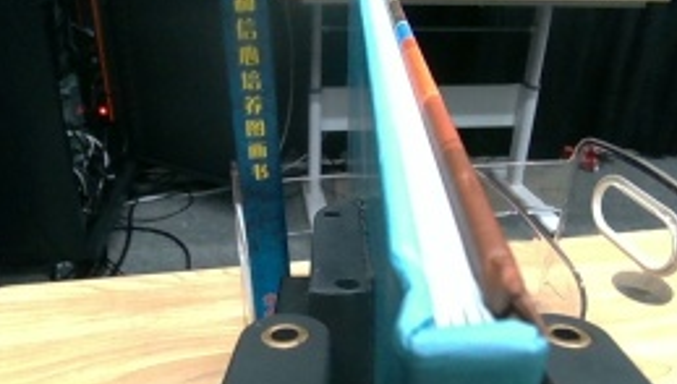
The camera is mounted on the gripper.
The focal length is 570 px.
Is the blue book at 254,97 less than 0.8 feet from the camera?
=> Yes
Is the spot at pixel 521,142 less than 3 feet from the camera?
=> No
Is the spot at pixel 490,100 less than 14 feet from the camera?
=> Yes
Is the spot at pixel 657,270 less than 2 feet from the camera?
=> Yes
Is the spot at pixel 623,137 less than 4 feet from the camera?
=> No
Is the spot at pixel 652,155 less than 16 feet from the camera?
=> Yes
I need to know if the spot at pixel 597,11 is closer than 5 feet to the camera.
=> No
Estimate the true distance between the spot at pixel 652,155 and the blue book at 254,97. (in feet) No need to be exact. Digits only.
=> 9
